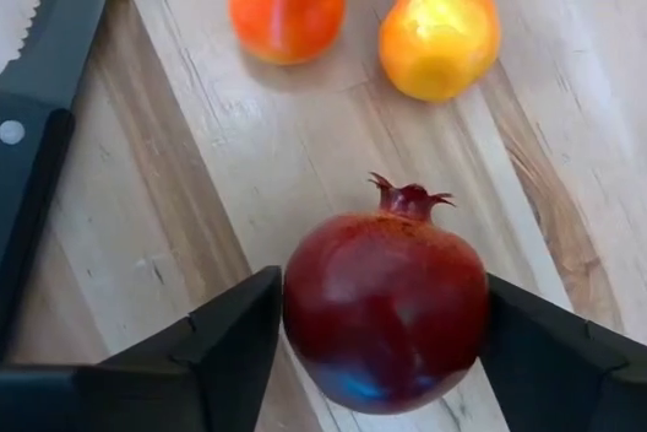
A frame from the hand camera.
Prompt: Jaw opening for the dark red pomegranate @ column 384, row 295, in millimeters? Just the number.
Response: 45

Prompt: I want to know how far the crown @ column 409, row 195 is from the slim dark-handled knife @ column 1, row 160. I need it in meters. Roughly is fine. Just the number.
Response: 0.10

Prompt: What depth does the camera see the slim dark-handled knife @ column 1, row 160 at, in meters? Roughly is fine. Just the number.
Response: 0.10

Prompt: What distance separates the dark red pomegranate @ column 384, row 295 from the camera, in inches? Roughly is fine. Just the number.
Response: 3

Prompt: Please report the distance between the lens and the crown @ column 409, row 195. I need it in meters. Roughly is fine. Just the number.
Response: 0.10

